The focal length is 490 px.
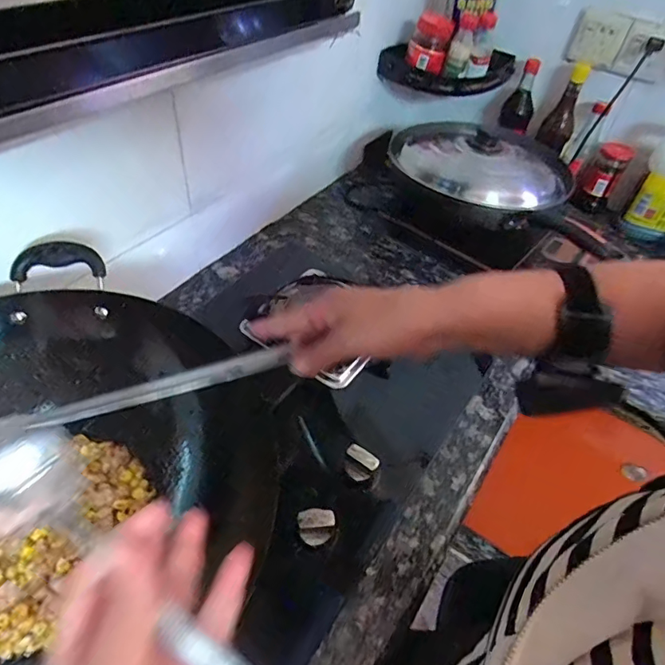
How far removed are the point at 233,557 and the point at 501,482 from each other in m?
1.142

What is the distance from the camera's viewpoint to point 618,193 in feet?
3.561

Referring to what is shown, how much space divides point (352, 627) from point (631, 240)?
39.51 inches

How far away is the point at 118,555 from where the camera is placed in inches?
7.95

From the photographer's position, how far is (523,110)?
3.740 feet

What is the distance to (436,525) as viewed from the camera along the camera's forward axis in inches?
21.94

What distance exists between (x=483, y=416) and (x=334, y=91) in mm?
881

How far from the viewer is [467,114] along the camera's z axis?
1.099 metres

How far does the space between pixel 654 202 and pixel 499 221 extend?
0.475 meters

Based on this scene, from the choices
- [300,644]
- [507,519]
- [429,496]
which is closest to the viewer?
[300,644]

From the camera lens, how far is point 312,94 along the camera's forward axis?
119.5 centimetres

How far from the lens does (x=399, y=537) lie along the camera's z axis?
548 millimetres

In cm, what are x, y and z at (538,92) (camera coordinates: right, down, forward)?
(54.9, -63.8, 129.3)

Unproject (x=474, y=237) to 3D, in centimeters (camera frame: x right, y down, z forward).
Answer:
(25.2, -16.8, 85.8)

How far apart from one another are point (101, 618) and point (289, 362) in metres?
0.215

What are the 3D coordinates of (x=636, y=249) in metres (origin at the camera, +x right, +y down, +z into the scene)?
(0.671, -0.182, 1.071)

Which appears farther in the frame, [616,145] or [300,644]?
[616,145]

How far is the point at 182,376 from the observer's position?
0.357 m

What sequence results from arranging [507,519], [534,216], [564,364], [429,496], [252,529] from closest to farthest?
[564,364] → [252,529] → [429,496] → [534,216] → [507,519]

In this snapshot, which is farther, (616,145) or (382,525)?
(616,145)

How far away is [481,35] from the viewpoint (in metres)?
1.040

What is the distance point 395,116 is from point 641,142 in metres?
0.559

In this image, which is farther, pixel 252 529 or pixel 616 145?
pixel 616 145
